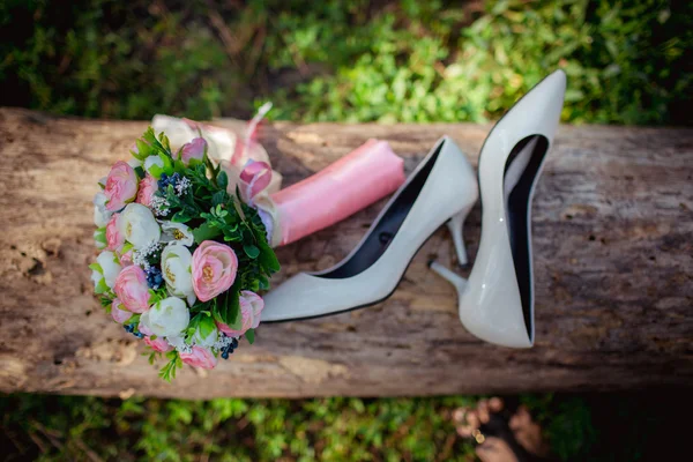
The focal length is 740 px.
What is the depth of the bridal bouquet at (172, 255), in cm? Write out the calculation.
Edges: (161, 132), (163, 379)
Physical span parallel to the image plane ~ 16.5 cm
Apparent span = sqrt((163 - 161)**2 + (379 - 132)**2) = 247 px
Depth = focal length * physical span / apparent span = 740 * 16.5 / 247 = 49.4 cm
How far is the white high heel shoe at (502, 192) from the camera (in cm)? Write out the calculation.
Edges: (557, 70), (523, 349)
Physical span parallel to the image plane ~ 22.3 cm
Apparent span = sqrt((557 - 523)**2 + (349 - 70)**2) = 281 px
Depth = focal length * physical span / apparent span = 740 * 22.3 / 281 = 58.7 cm
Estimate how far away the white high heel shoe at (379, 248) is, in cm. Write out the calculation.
Edges: (262, 322), (458, 147)
Physical span parallel to the image plane ~ 20.9 cm
Apparent span = sqrt((458 - 262)**2 + (322 - 147)**2) = 263 px
Depth = focal length * physical span / apparent span = 740 * 20.9 / 263 = 58.8 cm
